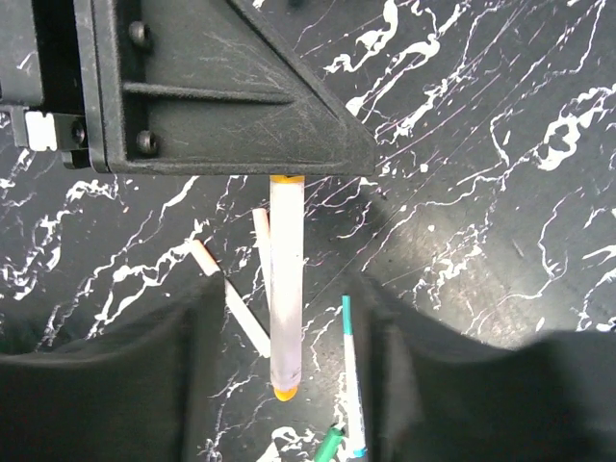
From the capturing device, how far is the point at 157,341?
7.8 cm

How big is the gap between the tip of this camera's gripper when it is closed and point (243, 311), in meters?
0.19

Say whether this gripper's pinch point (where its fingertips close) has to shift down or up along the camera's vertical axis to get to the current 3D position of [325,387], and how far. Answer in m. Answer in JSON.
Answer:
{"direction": "down", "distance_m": 0.107}

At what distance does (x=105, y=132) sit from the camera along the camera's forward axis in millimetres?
103

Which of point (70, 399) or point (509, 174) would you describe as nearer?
point (70, 399)

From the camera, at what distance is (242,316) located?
325 millimetres

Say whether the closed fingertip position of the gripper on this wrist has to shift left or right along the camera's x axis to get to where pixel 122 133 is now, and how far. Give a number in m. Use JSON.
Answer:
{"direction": "left", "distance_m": 0.043}

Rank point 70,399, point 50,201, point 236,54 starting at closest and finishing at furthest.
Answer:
point 70,399
point 236,54
point 50,201

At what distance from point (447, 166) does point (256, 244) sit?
0.17m

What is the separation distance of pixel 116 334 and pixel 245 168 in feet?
0.20

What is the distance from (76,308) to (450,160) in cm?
38.1

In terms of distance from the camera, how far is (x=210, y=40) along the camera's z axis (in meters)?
0.11

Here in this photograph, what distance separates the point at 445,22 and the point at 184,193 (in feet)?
0.89

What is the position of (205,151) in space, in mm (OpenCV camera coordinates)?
(-33, -26, 120)

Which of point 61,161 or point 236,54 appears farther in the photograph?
point 61,161

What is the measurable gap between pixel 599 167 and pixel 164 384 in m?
0.32

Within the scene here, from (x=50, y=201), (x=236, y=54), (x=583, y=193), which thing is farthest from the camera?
(x=50, y=201)

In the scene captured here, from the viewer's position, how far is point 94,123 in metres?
0.10

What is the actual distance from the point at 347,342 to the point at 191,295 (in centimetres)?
21.2

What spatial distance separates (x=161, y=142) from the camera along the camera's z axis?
0.386 ft

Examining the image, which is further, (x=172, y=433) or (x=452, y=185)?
(x=452, y=185)

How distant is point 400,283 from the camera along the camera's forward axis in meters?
0.30

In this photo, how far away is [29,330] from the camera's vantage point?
1.294 ft

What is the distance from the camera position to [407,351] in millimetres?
68

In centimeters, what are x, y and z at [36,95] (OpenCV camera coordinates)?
(-6.8, -3.4, 9.3)

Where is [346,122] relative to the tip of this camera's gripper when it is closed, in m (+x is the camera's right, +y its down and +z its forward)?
(0.020, -0.053, -0.028)

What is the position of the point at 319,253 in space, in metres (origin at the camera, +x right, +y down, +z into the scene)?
(0.009, 0.016, 0.318)
